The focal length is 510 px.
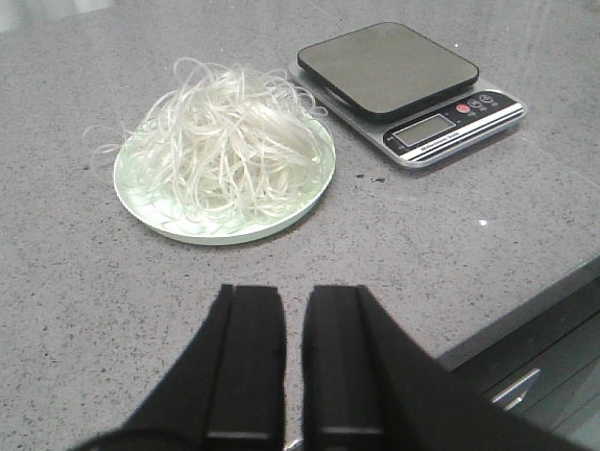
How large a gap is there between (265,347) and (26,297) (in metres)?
0.32

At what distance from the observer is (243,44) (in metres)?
0.61

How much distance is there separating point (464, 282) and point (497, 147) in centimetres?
16.1

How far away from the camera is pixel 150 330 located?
33.5 centimetres

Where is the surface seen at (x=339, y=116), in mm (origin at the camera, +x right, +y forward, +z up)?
(37, 471, 101)

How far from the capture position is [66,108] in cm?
52.1

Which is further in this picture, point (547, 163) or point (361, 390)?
point (547, 163)

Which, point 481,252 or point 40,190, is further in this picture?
point 40,190

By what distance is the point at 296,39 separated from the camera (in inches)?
24.24

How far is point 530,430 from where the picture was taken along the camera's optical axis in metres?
0.07

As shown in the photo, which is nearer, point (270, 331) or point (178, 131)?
point (270, 331)

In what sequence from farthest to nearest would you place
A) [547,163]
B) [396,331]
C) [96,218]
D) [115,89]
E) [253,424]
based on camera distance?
1. [115,89]
2. [547,163]
3. [96,218]
4. [396,331]
5. [253,424]

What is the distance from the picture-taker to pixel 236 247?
0.38m

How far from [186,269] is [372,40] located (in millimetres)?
318

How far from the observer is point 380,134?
43.9cm

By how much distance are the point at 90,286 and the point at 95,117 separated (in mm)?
217

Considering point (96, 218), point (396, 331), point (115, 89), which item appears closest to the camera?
point (396, 331)

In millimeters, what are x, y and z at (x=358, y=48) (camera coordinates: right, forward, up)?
(60, 517, 181)

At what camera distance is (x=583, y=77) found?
0.54m

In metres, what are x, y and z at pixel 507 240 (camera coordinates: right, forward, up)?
(0.153, 0.381, -0.011)

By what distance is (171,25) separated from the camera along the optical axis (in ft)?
2.13

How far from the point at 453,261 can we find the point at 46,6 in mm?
632

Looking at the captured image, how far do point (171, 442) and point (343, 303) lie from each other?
51mm
